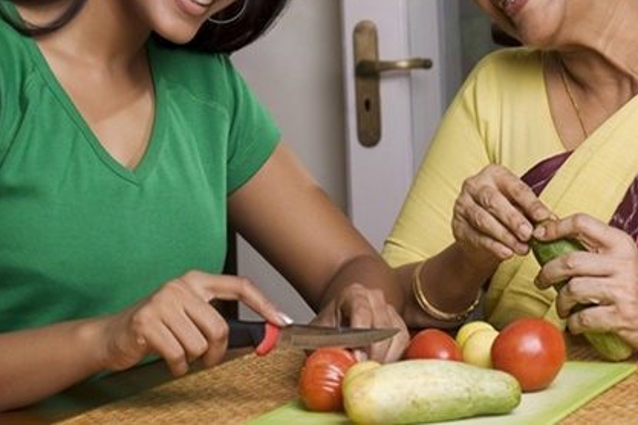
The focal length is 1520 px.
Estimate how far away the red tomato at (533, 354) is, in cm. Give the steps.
Opposite edges: (490, 354), (566, 354)
Real size ≈ 7.0 cm
Size in the image = 566 − 490 = 76 px
Distance from the camera = focal length × real size / size in the image = 1520 × 7.0 / 76 = 140.0 cm
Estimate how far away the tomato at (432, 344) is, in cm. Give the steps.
Opposite edges: (404, 352), (461, 353)
Real size ≈ 5.4 cm
Size in the image = √((461 − 404)² + (353 − 352)²) = 57 px
Distance from the camera = focal length × real size / size in the image = 1520 × 5.4 / 57 = 144.0 cm
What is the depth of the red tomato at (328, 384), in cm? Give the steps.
Opposite edges: (326, 348), (326, 412)
Real size ≈ 5.8 cm
Size in the image = 412 − 348 = 64 px
Distance from the camera = focal length × real size / size in the image = 1520 × 5.8 / 64 = 137.8 cm
